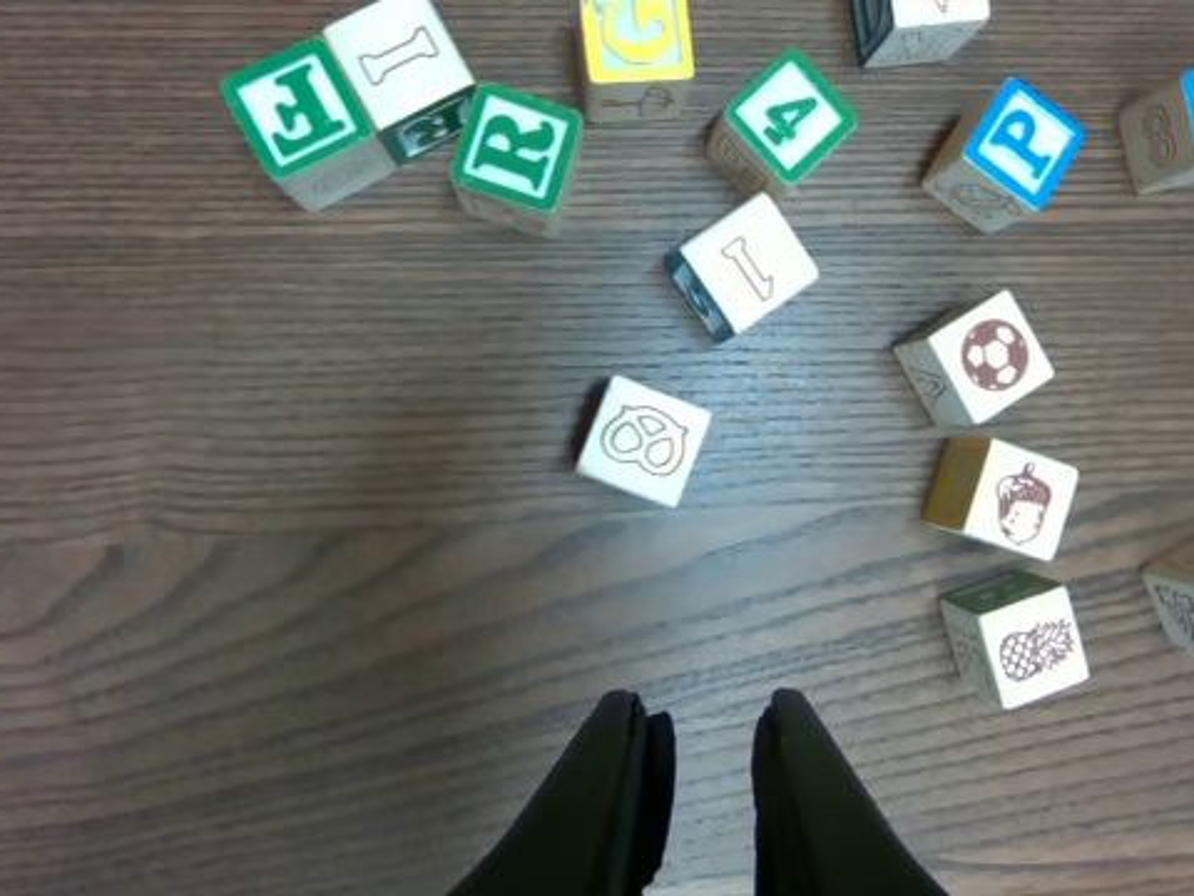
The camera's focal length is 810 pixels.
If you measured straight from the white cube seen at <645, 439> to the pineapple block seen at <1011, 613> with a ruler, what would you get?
roughly 0.121 m
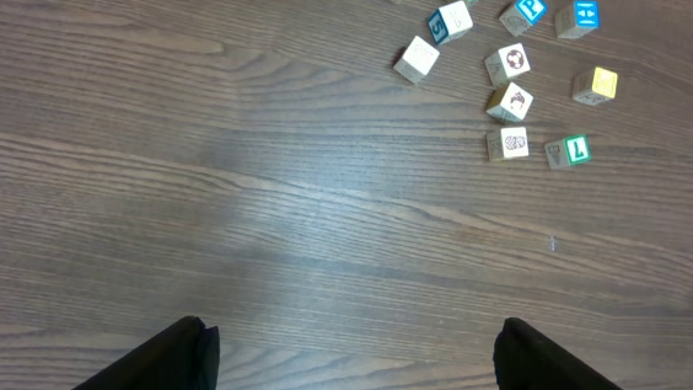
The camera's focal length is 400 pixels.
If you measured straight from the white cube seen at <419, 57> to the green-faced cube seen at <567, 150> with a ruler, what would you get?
roughly 0.190 m
